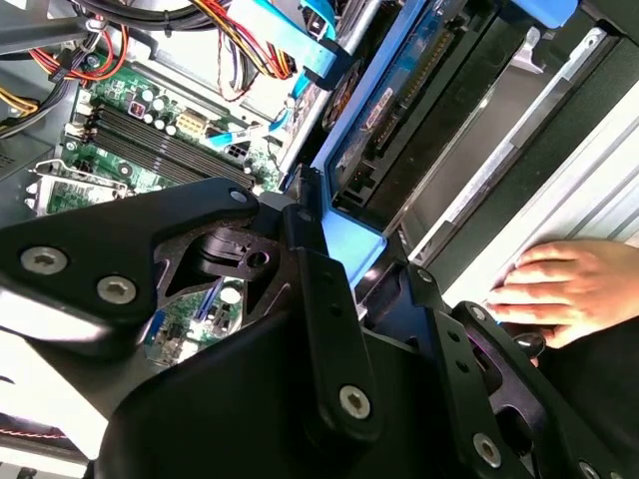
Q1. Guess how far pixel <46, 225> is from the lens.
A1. approximately 6.9 centimetres

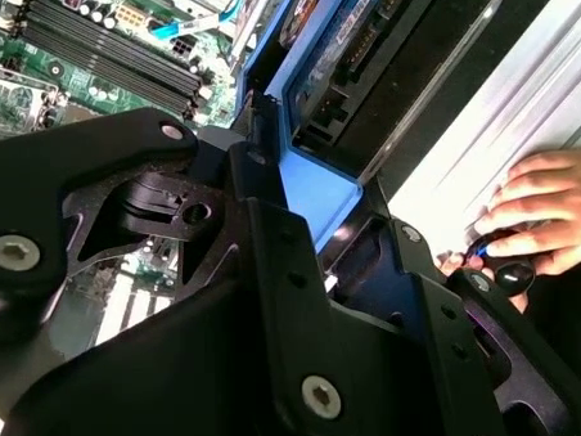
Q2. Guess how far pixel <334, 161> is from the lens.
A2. approximately 14.2 centimetres

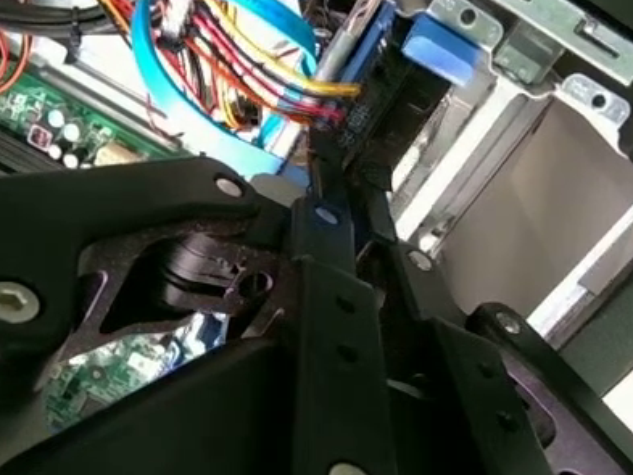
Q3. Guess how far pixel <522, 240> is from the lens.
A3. approximately 24.4 centimetres

